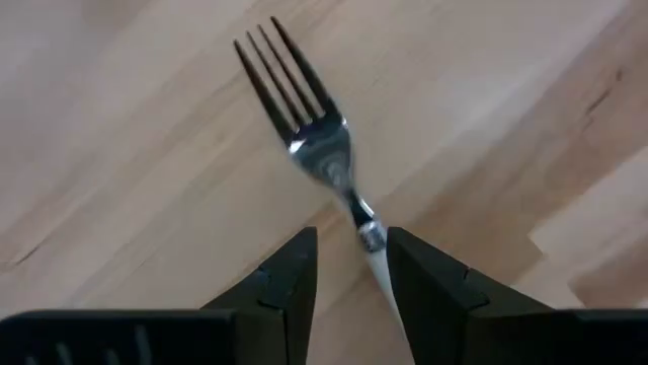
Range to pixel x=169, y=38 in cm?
Its depth is about 12.5 cm.
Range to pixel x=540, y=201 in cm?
Its depth is about 11.9 cm.
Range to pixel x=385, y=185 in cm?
Its depth is about 12.3 cm.
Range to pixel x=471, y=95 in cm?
Its depth is about 11.9 cm.
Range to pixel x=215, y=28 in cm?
Its depth is about 12.4 cm.
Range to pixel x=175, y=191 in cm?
Its depth is about 12.8 cm.
